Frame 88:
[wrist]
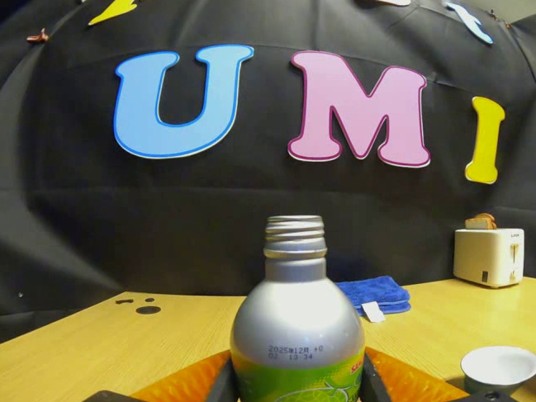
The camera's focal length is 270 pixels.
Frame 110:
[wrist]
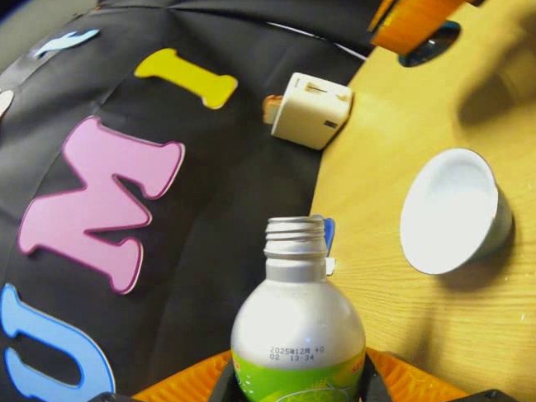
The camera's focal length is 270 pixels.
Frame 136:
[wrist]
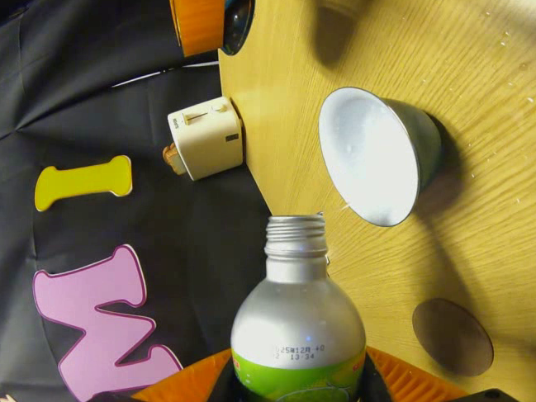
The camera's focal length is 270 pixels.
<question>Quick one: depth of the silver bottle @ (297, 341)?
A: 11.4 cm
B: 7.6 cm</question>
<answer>B</answer>
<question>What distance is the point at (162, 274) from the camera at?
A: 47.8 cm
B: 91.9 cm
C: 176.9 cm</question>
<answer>A</answer>
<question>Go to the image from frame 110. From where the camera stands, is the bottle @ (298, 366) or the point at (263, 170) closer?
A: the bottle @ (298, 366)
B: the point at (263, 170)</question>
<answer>A</answer>
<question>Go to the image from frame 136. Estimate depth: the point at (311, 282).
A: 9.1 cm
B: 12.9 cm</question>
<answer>A</answer>
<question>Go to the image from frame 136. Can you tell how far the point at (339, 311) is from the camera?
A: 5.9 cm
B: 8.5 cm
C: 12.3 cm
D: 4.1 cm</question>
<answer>B</answer>
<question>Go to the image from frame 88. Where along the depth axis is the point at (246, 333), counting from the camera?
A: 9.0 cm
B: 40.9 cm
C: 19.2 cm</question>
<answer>A</answer>
